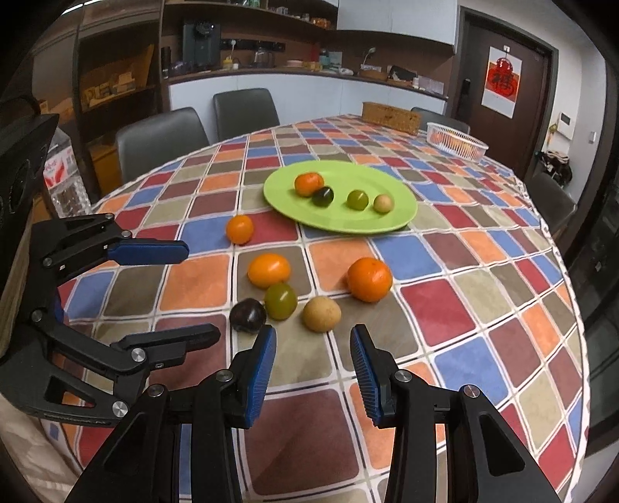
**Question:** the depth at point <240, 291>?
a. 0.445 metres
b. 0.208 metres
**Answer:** b.

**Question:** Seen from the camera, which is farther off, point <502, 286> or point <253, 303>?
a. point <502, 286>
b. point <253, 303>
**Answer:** a.

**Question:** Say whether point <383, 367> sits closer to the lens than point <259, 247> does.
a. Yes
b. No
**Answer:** a.

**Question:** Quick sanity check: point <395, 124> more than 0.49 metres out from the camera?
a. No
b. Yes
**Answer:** b.

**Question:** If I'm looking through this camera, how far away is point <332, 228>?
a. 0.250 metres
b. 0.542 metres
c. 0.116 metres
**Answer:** a.

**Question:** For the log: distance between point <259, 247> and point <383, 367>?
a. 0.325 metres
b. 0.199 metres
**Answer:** b.

